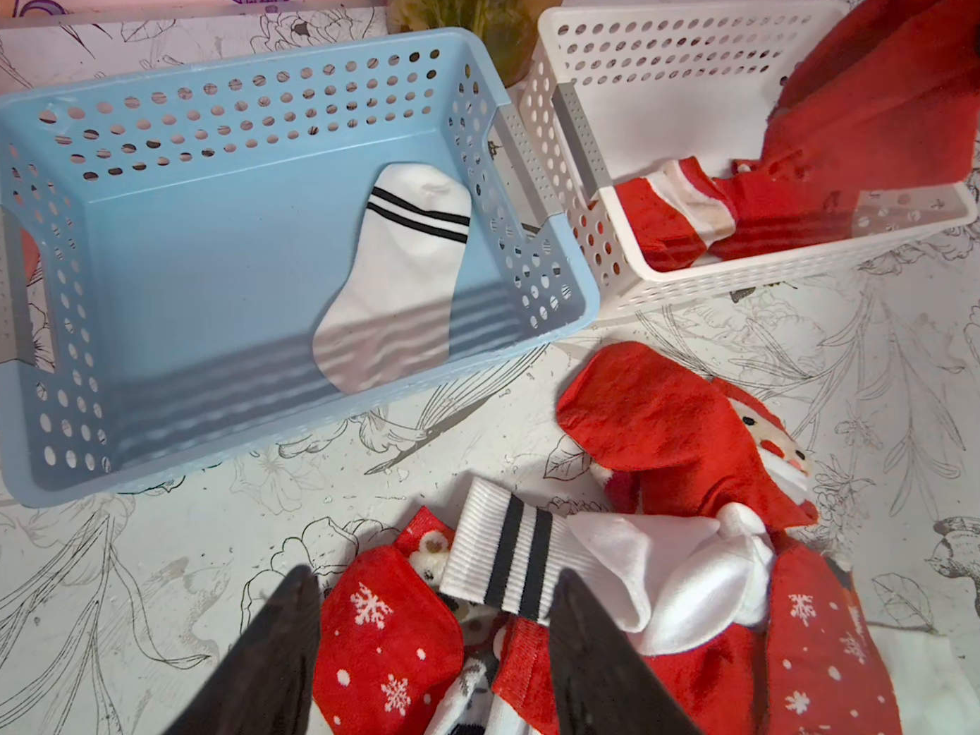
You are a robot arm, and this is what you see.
To line the tool tip up with the blue basket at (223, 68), do you move up or down in the image? Tell me briefly.
Move the hand up.

Need to know: does aligning with the blue basket require a leftward move of the jaws? (Y/N)
Y.

Distance between end-effector fingertips and the striped cuff? Round it. Tell me briefly.
About 7 inches straight-line.

Along the direction of approach, how far does the blue basket lie ahead of the tips? Round it. Tell me briefly.
10 inches ahead.

